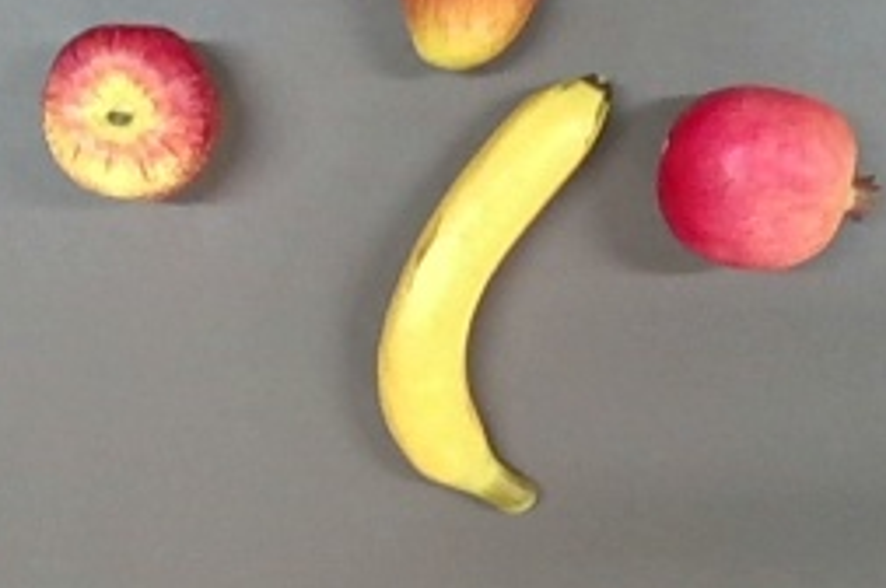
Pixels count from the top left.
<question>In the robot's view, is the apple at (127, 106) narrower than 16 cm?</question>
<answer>Yes.</answer>
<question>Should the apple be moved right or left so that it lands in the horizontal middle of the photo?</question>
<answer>Right.</answer>
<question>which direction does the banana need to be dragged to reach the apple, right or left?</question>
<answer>Left.</answer>
